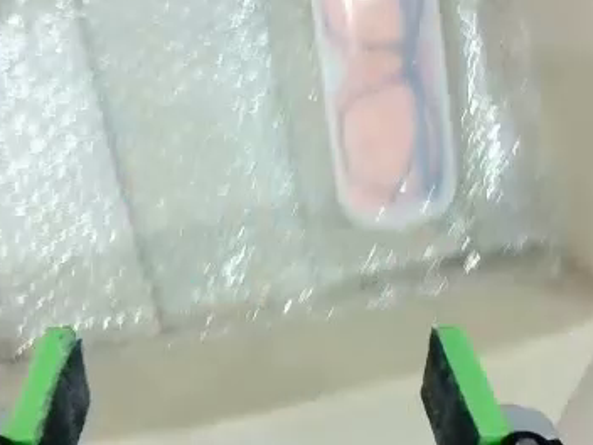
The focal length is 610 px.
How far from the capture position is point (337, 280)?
1.082 feet

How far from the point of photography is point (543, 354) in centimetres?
26.2

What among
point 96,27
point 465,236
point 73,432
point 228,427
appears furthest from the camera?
point 465,236

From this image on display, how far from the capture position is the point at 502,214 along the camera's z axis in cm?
31.2

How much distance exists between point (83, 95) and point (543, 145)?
23.8 cm

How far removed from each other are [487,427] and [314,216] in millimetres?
227

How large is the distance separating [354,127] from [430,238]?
0.074 meters

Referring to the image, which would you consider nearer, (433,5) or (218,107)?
(433,5)

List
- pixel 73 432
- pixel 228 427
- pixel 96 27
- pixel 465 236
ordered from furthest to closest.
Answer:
1. pixel 465 236
2. pixel 96 27
3. pixel 228 427
4. pixel 73 432

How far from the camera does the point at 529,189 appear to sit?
304 mm

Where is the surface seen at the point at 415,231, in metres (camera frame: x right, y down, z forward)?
(0.062, 0.005, 0.315)

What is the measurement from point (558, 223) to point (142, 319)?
232 millimetres

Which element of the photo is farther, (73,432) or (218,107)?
(218,107)

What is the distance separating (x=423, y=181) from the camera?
0.300 metres

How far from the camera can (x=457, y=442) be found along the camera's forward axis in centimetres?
11.3

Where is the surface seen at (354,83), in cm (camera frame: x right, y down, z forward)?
(2.8, -6.7, 28.6)

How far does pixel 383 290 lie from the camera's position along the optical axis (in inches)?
12.62

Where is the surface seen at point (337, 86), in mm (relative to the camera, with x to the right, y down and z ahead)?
(20, -65, 287)

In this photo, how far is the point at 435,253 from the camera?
1.047ft

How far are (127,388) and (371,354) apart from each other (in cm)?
12.4

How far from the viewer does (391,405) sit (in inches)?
10.41

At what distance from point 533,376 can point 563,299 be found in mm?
41

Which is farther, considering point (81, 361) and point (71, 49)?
point (71, 49)
